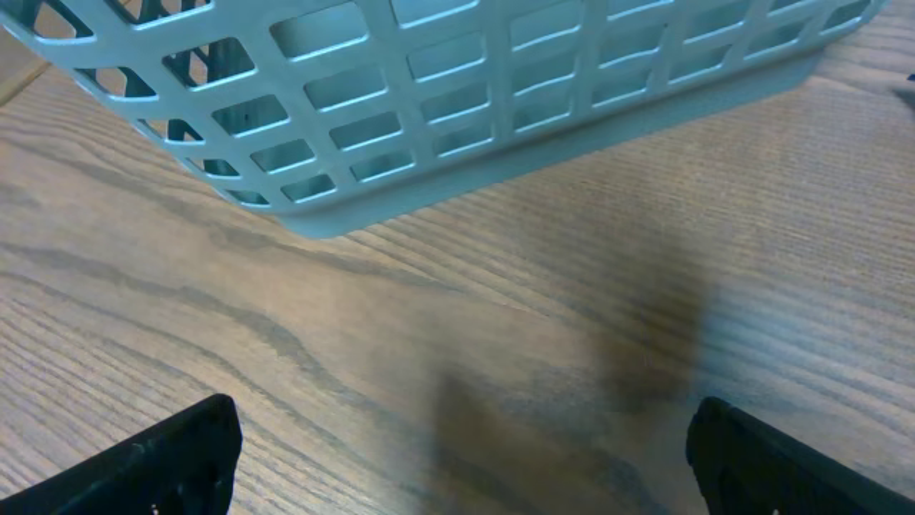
In the pointing direction, the distance still to close between the jaws and the basket at <348, 109> is 9.7 centimetres.
The gripper is lined up with the basket at <348, 109> once it moves 3.9 centimetres left and 4.8 centimetres up.
